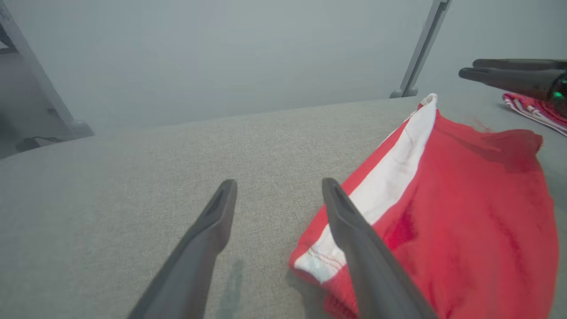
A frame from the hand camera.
depth of the point at (339, 263)
Measure in centimetres.
Estimated at 12.5 centimetres.
What depth would a depth sensor at the camera report for the point at (118, 36) (centimetres)?
I'd estimate 43.2 centimetres.
What's the camera depth reading for the point at (285, 160) (centimetres)?
24.4 centimetres from the camera.
In terms of distance from the camera, does the point at (424, 61) exceed the point at (115, 140)? Reply YES or NO.
YES
Please determine how far apart the point at (115, 140) and the point at (285, 160) are. Measure in centimetres.
About 22.0 centimetres.
Estimate the camera's range to the point at (512, 148). Measure in centimetres.
That's 24.0 centimetres.
